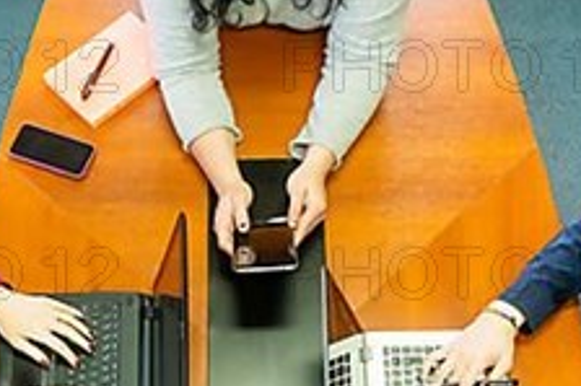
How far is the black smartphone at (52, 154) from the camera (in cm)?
183.7
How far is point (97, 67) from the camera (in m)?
1.894
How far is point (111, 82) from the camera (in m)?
1.899
